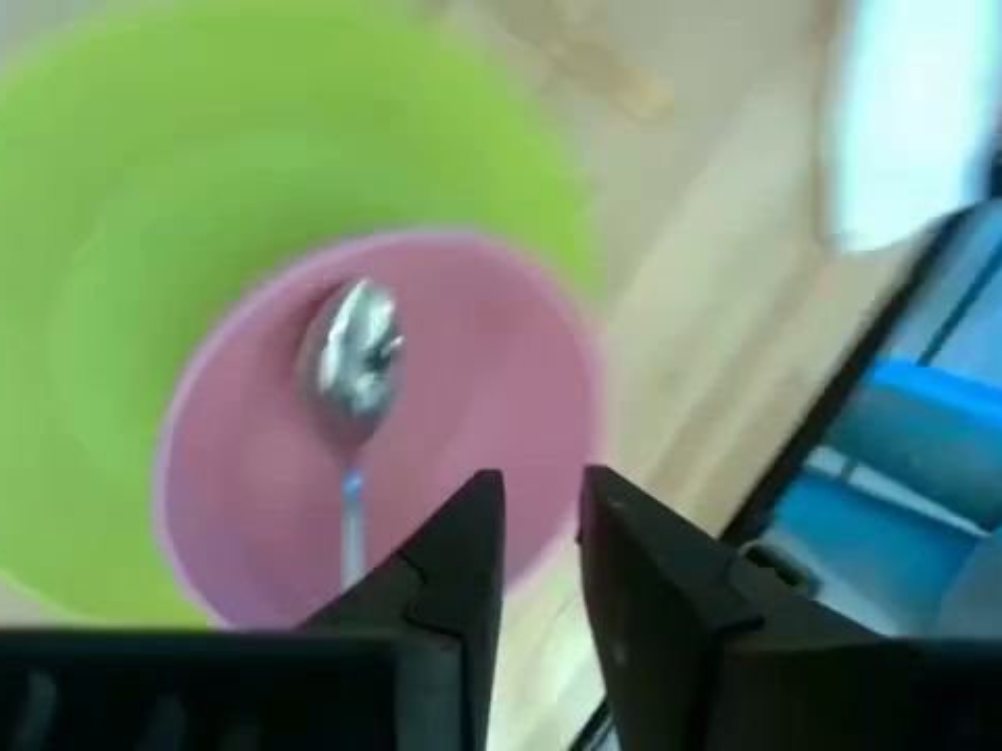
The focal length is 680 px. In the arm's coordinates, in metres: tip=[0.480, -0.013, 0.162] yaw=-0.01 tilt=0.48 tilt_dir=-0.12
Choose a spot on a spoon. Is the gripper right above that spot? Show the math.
Spoon: at (355, 347)
Going straight down, the gripper lands at: (312, 290)
Gap right in the picture ≈ 0.014 m
Gap up in the picture ≈ -0.024 m
Picture right, in the arm's axes = (cos(yaw), sin(yaw)) = (cos(-0.01), sin(-0.01)) = (1.000, -0.010)
Picture up, in the arm's axes = (-sin(yaw), cos(yaw)) = (0.010, 1.000)
Move = gap right × picture right + gap up × picture up = 0.014 × (1.000, -0.010) + (-0.024) × (0.010, 1.000) = (0.014, -0.024) m
New position = tip + move = (0.480, -0.013) + (0.014, -0.024) = (0.494, -0.037) m
Length of the move = √(0.014² + (-0.024)²) = 0.028 m
Lined up (within 0.02 m)? 0.028 ≥ 0.02, so no
